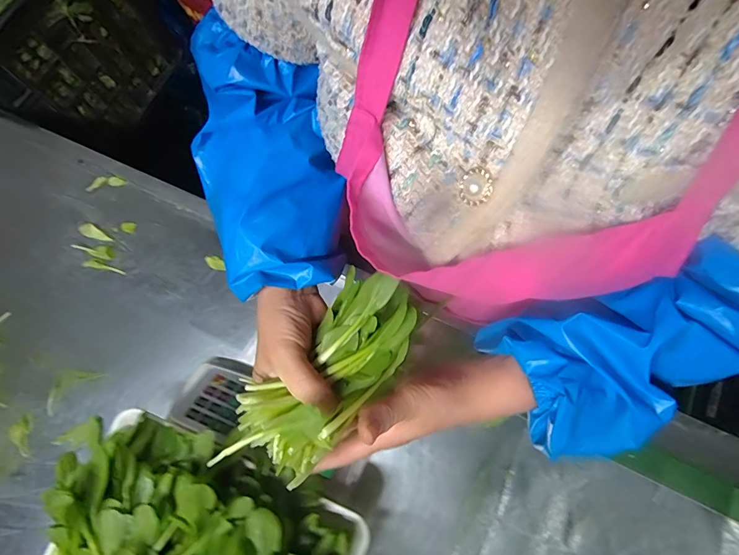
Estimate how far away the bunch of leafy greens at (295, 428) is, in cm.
29.7
